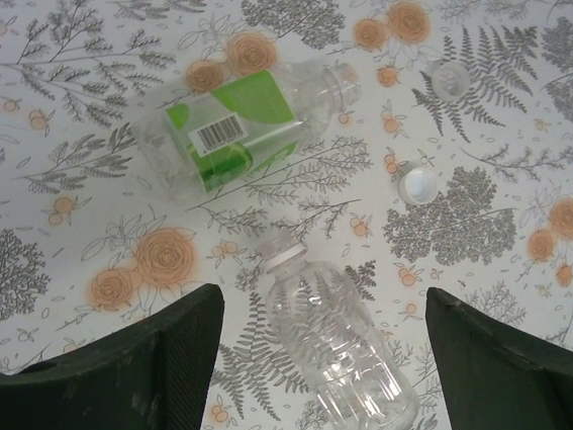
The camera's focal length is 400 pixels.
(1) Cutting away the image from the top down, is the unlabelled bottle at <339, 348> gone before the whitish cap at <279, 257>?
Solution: no
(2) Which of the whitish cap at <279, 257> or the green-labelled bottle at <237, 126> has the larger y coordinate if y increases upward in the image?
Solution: the green-labelled bottle
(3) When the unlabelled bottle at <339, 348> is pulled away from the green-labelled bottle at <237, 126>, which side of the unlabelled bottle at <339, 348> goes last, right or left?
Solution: left
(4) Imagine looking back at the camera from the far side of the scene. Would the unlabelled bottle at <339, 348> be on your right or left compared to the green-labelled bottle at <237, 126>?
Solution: left
